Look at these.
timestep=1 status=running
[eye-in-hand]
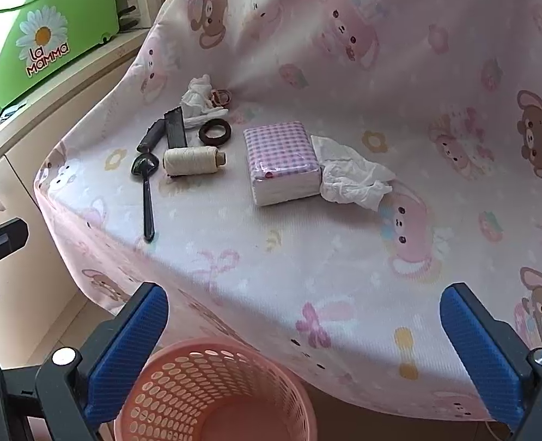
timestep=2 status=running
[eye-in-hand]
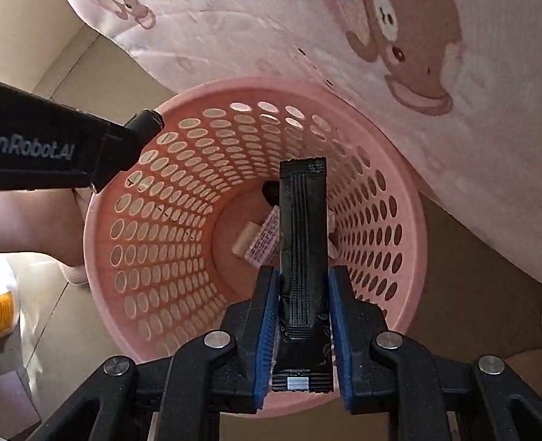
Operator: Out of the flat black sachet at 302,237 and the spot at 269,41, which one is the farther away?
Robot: The spot at 269,41
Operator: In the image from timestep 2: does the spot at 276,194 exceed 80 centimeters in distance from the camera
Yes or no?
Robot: No
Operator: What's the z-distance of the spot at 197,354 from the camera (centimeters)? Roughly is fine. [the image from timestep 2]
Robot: 7 centimeters
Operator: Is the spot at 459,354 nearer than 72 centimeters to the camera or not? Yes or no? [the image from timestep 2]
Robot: Yes
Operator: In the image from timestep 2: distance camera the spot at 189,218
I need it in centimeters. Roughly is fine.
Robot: 37 centimeters
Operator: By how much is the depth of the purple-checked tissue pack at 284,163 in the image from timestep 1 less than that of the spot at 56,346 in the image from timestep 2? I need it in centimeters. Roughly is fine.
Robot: 21 centimeters
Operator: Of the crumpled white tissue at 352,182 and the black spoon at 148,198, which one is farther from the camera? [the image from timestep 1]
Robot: The black spoon
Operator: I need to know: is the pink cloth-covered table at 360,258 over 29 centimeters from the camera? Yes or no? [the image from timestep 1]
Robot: No
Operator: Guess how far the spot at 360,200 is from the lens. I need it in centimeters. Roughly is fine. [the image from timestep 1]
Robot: 23 centimeters
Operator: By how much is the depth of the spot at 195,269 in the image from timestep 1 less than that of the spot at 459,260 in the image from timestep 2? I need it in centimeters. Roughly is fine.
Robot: 17 centimeters
